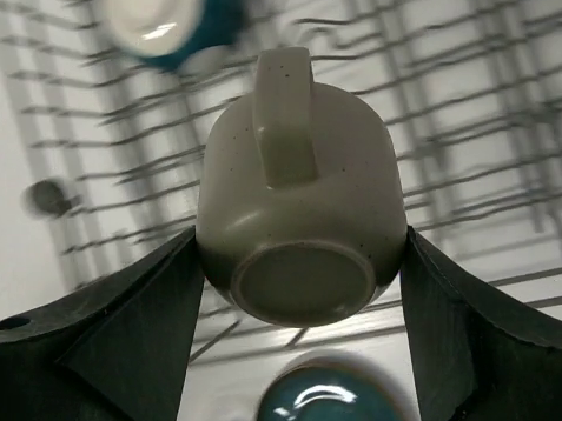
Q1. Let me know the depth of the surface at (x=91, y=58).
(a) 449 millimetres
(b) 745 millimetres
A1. (a)

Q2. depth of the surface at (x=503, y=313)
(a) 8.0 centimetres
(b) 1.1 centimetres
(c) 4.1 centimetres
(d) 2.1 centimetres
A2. (a)

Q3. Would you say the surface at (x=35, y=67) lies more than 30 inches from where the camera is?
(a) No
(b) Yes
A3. (a)

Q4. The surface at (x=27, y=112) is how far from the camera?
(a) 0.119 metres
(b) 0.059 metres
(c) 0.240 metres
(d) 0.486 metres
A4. (d)

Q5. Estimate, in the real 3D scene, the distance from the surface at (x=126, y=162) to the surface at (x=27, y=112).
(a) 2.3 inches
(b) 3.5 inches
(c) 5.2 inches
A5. (c)

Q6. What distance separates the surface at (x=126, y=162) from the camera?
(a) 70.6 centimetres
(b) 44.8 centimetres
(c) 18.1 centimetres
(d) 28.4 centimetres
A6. (b)

